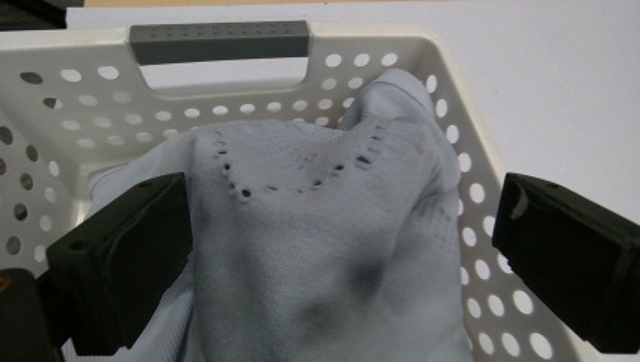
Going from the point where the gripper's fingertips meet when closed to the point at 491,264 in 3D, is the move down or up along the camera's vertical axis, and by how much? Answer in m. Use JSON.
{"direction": "down", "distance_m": 0.027}

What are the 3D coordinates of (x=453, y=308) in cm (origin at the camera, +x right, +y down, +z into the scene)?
(5.6, 5.4, 13.8)

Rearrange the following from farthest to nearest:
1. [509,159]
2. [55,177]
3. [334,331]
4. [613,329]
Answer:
[509,159]
[55,177]
[334,331]
[613,329]

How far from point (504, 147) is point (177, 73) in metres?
0.243

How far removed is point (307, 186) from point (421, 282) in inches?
2.77

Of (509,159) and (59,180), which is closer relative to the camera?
(59,180)

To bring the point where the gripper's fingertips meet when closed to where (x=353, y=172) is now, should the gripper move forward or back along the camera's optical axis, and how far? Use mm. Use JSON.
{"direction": "back", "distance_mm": 33}

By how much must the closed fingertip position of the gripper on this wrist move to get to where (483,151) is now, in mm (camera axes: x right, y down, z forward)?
(58, -20, 20)

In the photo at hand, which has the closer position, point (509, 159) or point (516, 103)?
point (509, 159)

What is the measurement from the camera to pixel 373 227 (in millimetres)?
81

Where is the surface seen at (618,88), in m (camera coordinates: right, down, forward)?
(0.260, -0.081, 0.284)

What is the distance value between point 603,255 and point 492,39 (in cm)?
28.3

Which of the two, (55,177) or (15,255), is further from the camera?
(55,177)

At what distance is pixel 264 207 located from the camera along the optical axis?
0.264ft

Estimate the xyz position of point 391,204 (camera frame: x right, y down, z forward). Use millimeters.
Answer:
(18, 6, 84)

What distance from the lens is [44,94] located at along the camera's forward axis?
0.476 ft

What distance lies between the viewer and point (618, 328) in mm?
64

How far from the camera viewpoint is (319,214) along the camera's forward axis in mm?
78

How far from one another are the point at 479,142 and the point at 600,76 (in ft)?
0.817

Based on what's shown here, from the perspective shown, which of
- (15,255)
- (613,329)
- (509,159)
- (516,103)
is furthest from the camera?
(516,103)

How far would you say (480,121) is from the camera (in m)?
0.139

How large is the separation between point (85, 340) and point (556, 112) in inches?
12.63

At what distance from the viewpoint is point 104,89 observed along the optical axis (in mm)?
150

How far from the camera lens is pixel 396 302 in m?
0.123

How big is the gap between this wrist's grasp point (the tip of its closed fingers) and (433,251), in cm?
4.2

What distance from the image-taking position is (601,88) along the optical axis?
28.1 centimetres

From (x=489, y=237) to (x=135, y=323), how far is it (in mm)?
128
